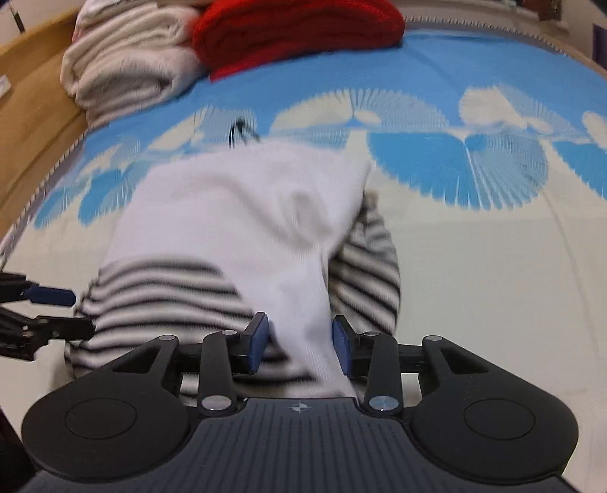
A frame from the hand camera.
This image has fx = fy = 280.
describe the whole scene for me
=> A black gripper with blue tips is in front of a bed covered by a cream and blue patterned sheet. A crumpled white garment with dark stripes lies on the bed close to the gripper. Folded cream and red textiles are stacked at the back left by a wooden edge.
At what distance from the camera does the point at (394, 306) appear? No need to be exact. Answer in a sentence.
=> The point at (394, 306) lies at roughly 19 centimeters from the camera.
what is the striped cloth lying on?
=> the patterned bedsheet
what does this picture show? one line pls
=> A wrist-camera view of a robot gripper over a bed with a bunched-up piece of clothing and some folded blankets.
Compute the depth of the red folded blanket at (296, 34) in camera coordinates. No need to be exact. Answer in a sentence.
=> Measured from the camera, the red folded blanket at (296, 34) is 56 centimeters away.
In the actual world, the red folded blanket at (296, 34) is how far from the point at (528, 197)? No need to be exact. Answer in a sentence.
=> The segment joining the red folded blanket at (296, 34) and the point at (528, 197) has a length of 65 centimeters.
How far away does the point at (448, 157) sit from the point where this was shot? No need to be exact. Tell me briefly.
=> The point at (448, 157) sits 29 centimeters from the camera.
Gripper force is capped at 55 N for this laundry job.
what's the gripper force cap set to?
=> The gripper force cap is 55 N.
